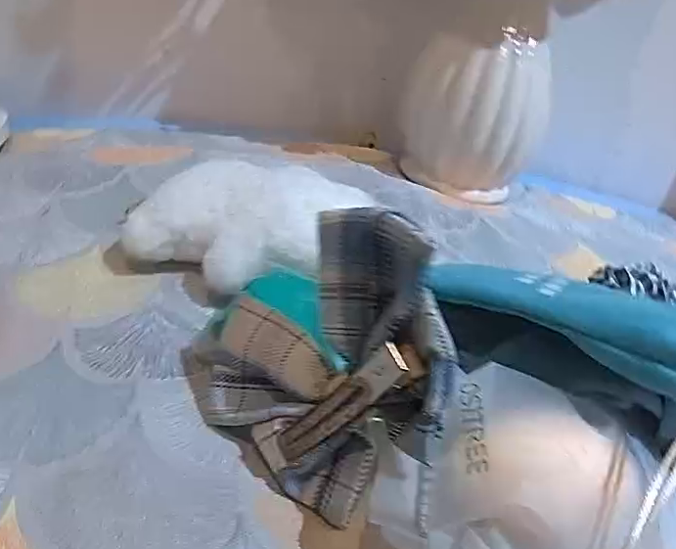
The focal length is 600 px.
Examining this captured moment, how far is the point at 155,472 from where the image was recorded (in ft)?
0.504

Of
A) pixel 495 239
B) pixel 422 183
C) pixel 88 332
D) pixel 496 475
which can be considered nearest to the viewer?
pixel 496 475

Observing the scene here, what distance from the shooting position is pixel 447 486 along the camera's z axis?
0.132 metres

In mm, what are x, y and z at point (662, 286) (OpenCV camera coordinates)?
(148, -2, 250)

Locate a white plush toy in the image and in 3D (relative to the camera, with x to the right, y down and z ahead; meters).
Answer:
(243, 225), at (-0.035, -0.019, 0.221)

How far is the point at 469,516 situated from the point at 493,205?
0.271 m

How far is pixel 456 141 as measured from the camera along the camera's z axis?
1.145 feet

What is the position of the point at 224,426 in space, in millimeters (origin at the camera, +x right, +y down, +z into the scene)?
(-34, 44, 173)

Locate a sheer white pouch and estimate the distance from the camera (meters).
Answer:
[531,499], 0.129 meters

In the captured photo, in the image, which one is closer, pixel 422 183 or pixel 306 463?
pixel 306 463

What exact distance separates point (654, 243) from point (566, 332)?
0.299 metres

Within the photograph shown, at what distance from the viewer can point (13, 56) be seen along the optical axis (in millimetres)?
376

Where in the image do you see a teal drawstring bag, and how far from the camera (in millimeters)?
(595,343), 154 millimeters

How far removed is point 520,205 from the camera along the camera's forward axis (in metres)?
0.382

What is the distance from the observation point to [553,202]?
41.3cm

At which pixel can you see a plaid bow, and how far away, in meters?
(336,377), 0.153 meters

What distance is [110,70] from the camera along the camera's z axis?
0.397 m

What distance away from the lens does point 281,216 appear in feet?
0.729

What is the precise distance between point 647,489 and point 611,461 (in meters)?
0.013

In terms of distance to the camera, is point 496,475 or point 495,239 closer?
point 496,475

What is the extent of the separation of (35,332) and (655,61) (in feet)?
1.554
